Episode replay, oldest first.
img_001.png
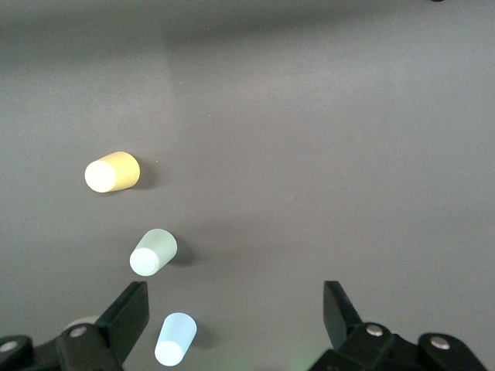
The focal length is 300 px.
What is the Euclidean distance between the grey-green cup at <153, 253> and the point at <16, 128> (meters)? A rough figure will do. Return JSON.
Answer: {"value_m": 0.38}
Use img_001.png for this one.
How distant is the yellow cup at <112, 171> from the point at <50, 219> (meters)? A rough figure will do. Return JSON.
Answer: {"value_m": 0.23}
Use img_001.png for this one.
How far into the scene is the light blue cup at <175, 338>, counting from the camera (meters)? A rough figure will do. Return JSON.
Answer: {"value_m": 0.60}
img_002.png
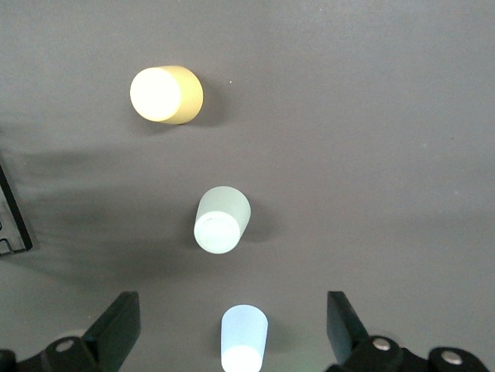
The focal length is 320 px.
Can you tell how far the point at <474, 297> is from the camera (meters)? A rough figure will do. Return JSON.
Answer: {"value_m": 0.50}
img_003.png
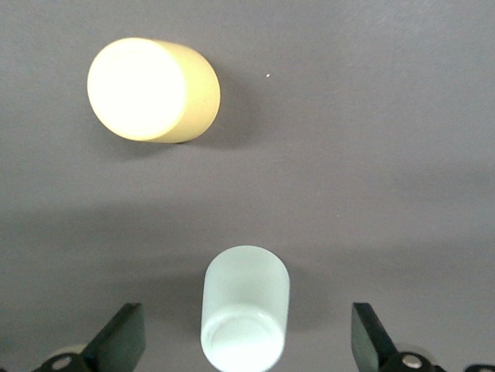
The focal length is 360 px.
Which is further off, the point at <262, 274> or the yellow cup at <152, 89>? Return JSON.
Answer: {"value": "point at <262, 274>"}
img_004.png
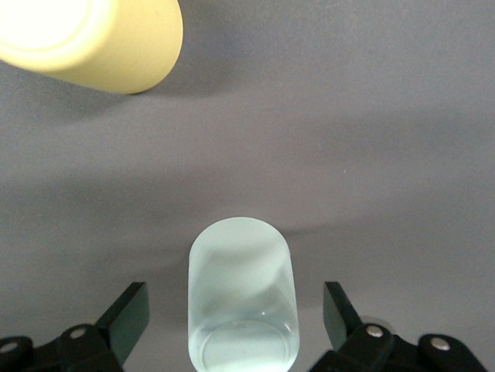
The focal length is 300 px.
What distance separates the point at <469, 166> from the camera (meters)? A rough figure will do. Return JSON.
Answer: {"value_m": 0.22}
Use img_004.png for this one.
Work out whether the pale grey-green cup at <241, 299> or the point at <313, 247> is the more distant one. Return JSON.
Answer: {"value": "point at <313, 247>"}
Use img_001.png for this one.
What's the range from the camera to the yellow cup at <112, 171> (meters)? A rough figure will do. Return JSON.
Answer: {"value_m": 0.52}
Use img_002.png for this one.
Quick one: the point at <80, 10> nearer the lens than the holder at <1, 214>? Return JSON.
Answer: {"value": true}
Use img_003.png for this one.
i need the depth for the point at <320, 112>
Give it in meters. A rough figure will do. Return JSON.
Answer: {"value_m": 0.28}
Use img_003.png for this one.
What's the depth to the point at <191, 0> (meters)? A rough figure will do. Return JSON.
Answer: {"value_m": 0.27}
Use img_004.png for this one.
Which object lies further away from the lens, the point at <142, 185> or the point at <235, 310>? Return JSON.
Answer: {"value": "point at <142, 185>"}
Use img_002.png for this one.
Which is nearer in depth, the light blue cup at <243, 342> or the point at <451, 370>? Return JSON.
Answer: {"value": "point at <451, 370>"}
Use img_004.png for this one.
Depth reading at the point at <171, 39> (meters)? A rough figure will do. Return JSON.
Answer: {"value_m": 0.16}
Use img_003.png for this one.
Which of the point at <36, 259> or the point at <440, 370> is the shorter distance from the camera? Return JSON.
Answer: {"value": "point at <440, 370>"}
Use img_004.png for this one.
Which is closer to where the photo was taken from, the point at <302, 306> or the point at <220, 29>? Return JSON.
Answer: {"value": "point at <220, 29>"}
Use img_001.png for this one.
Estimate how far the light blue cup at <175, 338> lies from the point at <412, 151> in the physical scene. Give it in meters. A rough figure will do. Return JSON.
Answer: {"value_m": 0.59}
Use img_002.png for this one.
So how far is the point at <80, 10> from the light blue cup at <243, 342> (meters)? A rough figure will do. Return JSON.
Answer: {"value_m": 0.49}
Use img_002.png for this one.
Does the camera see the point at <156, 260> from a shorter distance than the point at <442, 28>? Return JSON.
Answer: {"value": false}
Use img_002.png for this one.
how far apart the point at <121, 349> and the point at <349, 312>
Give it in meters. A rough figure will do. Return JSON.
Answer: {"value_m": 0.09}
